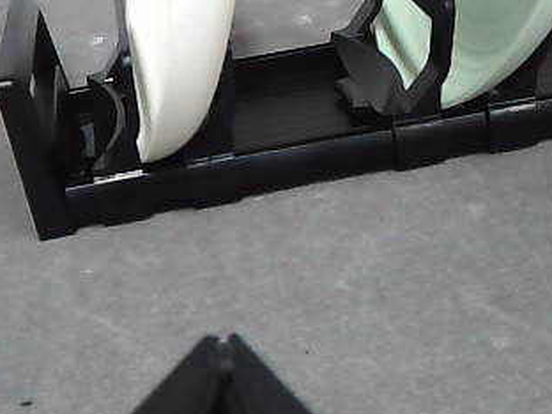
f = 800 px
Q: Report the depth value at point (x=170, y=262). (in cm) Round it.
A: 34
Q: Given point (x=490, y=229) and point (x=181, y=32), return the one closer to the camera.
A: point (x=181, y=32)
Q: Let me know the depth of point (x=398, y=7). (in cm) Round it.
A: 44
Q: what is the distance from camera to point (x=52, y=4) minus the distance to point (x=482, y=153)
(in cm) Round it.
A: 23
Q: How far does point (x=398, y=7) sit from point (x=170, y=262), in cm? Round it.
A: 20
Q: Can you tell how far point (x=328, y=202) is from the camera, in cm? Round it.
A: 36
Q: What is the distance between point (x=328, y=202) and point (x=482, y=153), measured point to point, in cm? Round it.
A: 8
Q: How far is point (x=490, y=229) away from point (x=52, y=4), in cm? Round it.
A: 42
